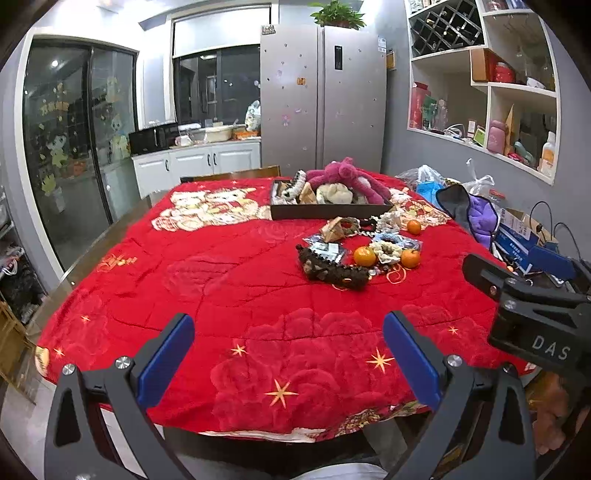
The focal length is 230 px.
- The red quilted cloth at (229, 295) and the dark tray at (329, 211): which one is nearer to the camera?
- the red quilted cloth
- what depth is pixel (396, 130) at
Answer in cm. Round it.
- roughly 133 cm
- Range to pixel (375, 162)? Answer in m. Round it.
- roughly 1.54 m
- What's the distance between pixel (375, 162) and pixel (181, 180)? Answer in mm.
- roughly 1344 mm
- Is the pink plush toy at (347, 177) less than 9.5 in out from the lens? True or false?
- false
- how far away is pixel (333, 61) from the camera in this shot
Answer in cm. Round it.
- roughly 113 cm
